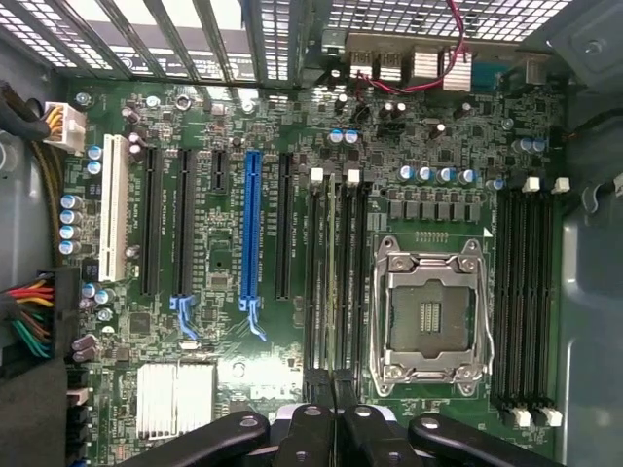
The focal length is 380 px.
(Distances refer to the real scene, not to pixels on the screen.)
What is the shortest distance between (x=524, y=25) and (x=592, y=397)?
222 mm

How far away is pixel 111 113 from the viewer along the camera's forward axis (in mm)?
237

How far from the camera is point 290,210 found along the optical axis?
0.24 meters

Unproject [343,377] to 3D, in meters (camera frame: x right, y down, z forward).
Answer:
(0.011, 0.048, 0.132)

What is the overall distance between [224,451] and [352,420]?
0.03 meters

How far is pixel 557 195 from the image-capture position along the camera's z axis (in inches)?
9.66

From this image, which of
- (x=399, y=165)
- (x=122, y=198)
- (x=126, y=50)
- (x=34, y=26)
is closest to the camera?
(x=34, y=26)

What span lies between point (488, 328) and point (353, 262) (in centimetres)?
9.8

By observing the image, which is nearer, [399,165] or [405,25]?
[405,25]

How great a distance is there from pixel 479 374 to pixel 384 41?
0.706 ft

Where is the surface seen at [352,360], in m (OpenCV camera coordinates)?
(0.027, 0.079, 0.246)

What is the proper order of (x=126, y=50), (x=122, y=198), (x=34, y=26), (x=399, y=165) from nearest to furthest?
(x=34, y=26) → (x=126, y=50) → (x=122, y=198) → (x=399, y=165)

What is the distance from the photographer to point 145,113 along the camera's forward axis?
0.783 feet

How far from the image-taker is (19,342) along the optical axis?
20.4cm

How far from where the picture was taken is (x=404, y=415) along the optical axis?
0.25 m

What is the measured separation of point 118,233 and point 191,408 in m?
0.11

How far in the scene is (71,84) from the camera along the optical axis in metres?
0.23

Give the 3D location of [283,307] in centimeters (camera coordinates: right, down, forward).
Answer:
(-1.7, 4.5, 24.4)

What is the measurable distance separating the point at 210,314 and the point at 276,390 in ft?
0.21

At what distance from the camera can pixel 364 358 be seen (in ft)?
0.81

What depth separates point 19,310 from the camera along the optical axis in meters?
0.19

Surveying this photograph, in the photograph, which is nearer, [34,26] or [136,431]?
[34,26]
